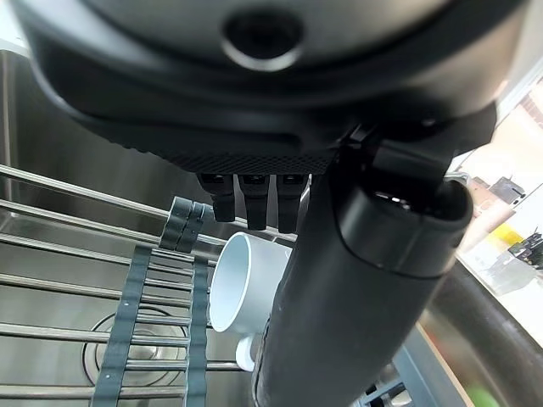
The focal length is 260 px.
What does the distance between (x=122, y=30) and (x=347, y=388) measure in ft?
0.359

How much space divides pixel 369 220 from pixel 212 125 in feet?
0.132

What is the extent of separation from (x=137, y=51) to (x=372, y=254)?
0.061 metres

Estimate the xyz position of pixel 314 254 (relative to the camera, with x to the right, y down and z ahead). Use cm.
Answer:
(0.9, 1.2, 7.3)

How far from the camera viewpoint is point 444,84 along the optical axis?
0.150 ft

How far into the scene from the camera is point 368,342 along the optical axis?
7.4 centimetres

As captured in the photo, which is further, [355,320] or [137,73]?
[355,320]

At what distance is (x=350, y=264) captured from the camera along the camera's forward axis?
64mm

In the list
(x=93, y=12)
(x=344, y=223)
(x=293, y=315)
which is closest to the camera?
(x=93, y=12)

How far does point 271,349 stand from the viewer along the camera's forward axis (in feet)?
0.324

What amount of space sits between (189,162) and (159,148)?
2.2 centimetres

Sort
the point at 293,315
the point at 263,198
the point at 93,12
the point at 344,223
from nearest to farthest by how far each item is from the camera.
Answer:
1. the point at 93,12
2. the point at 344,223
3. the point at 293,315
4. the point at 263,198

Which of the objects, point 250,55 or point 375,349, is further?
point 375,349

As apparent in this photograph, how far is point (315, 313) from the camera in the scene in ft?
0.254

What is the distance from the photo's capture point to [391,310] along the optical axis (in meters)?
0.068

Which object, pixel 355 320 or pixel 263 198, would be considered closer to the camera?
pixel 355 320

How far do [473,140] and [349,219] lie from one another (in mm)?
35

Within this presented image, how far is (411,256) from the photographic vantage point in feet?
0.192

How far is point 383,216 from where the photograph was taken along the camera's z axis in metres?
0.056

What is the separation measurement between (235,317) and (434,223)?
0.176m

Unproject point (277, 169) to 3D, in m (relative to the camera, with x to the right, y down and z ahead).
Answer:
(-0.002, -0.015, 0.086)

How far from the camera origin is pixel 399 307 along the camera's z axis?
2.63 inches

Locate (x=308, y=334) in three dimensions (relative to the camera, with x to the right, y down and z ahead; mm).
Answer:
(8, 38, 82)
